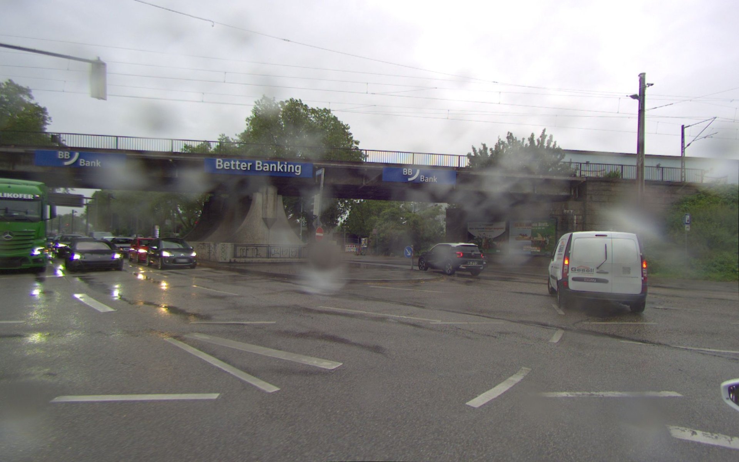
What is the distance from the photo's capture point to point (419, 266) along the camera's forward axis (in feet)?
63.7

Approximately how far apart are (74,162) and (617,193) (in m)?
35.8

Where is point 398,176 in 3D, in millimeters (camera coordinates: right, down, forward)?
(1718, -3658, 25094)

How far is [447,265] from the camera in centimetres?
1905

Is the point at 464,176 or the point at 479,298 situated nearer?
the point at 479,298

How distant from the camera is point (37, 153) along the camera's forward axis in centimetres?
2239

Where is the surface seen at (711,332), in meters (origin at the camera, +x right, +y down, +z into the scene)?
(5.80, 1.63, 6.49)

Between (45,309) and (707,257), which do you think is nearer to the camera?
(45,309)

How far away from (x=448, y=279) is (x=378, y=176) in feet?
42.1

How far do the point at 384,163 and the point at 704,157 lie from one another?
60.0 metres

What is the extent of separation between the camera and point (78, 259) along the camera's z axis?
16.5 metres

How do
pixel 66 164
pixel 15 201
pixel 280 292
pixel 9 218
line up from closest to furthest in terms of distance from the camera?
pixel 280 292, pixel 9 218, pixel 15 201, pixel 66 164

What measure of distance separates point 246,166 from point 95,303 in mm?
16334

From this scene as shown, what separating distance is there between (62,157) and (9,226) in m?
9.28

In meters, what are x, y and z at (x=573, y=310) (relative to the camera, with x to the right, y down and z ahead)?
(4.40, 1.60, 8.29)

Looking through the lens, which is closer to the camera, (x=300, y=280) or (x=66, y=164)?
(x=300, y=280)

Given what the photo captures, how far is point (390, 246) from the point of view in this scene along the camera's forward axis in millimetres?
42260

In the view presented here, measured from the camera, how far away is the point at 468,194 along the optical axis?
30.7m

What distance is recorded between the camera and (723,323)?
7088mm

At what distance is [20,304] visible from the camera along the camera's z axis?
27.1 feet

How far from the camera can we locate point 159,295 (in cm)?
974

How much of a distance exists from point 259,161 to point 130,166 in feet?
27.4

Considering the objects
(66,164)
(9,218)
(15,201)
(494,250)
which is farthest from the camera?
(494,250)
